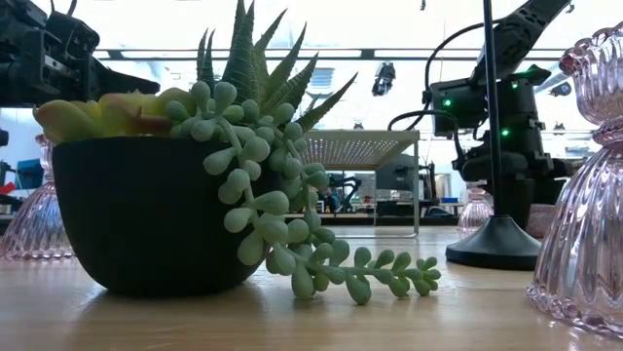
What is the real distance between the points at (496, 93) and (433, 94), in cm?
7.9
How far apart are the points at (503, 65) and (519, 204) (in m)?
0.18
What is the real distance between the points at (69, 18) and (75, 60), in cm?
6.2
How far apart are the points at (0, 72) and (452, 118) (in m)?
0.56
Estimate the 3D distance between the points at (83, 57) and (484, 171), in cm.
48.3
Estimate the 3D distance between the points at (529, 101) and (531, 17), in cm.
11.9
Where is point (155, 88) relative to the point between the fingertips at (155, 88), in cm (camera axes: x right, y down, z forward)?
0.1, 0.1, -0.3
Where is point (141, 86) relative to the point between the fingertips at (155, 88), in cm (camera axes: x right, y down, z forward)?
-1.2, 0.0, -1.0
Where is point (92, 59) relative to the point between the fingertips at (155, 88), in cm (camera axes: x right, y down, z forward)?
-5.9, -2.5, -3.1
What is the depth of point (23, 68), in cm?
30.5
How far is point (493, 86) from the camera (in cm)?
42.9
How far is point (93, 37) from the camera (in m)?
0.42
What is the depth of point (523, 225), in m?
0.39
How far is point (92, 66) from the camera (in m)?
0.38
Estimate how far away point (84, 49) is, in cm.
40.8
